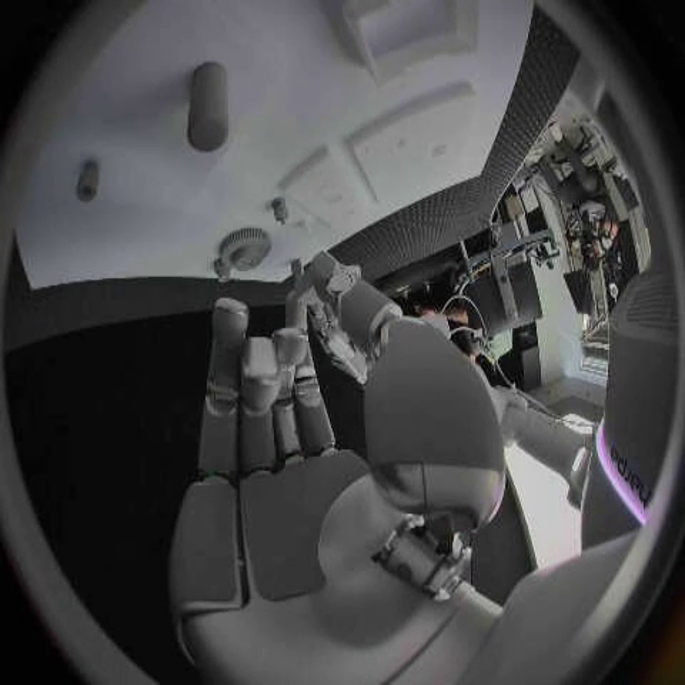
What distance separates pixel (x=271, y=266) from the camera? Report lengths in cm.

29 centimetres

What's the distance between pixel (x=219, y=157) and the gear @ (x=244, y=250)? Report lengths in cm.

10 centimetres

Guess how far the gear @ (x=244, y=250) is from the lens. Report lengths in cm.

19 centimetres

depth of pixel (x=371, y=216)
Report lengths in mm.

252 millimetres

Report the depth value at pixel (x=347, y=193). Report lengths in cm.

18 centimetres

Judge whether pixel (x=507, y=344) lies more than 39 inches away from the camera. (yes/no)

yes

